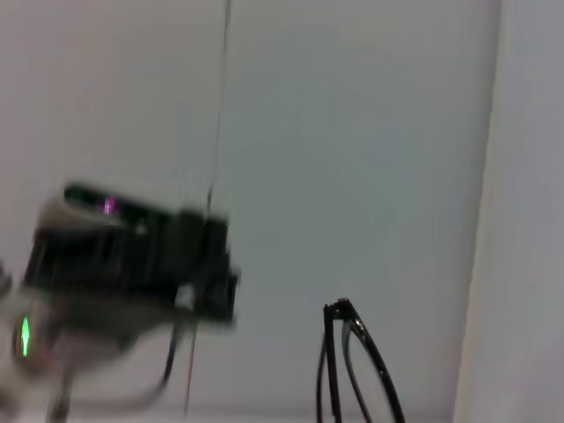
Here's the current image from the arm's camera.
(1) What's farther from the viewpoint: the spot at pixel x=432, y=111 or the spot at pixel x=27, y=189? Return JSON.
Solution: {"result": "spot at pixel x=432, y=111"}
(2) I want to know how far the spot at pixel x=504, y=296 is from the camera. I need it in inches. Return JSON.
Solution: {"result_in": 25.5}
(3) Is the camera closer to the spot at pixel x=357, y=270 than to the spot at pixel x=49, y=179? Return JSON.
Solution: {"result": false}
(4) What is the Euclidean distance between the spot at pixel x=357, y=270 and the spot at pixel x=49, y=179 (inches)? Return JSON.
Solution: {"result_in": 15.2}
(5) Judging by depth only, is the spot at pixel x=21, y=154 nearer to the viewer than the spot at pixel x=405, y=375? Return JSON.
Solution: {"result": true}
